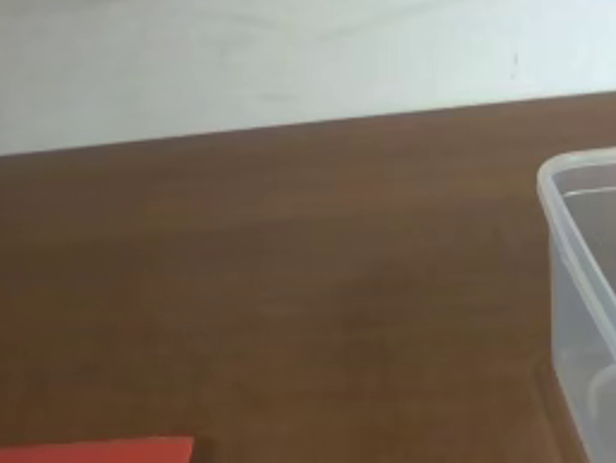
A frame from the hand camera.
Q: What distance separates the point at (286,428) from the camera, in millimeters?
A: 340 millimeters.
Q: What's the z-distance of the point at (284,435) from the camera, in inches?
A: 13.2 inches.
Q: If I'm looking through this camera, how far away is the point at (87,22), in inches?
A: 22.9 inches.
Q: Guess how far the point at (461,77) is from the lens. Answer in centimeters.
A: 60.8 centimeters.
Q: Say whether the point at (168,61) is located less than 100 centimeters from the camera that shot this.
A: Yes.
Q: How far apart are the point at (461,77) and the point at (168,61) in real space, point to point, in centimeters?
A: 22.6 centimeters.
